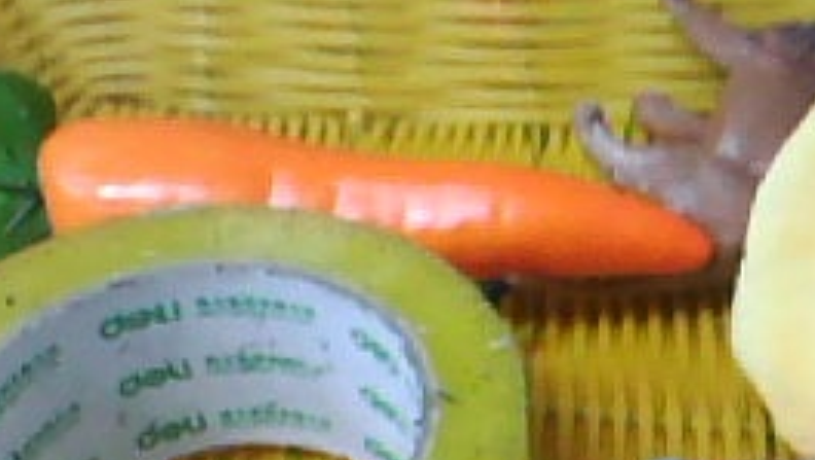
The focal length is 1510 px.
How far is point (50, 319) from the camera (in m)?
0.266
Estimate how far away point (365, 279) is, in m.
0.271
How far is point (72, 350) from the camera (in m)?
0.272
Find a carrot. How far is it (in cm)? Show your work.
Location: (492, 217)
Edge pixels: (37, 166), (709, 236)
Apparent size = sqrt((709 - 37)^2 + (236 - 166)^2) = 676 px
Physical size: about 14.2 cm
Depth = focal length * physical size / apparent size = 1510 * 14.2 / 676 = 31.7 cm
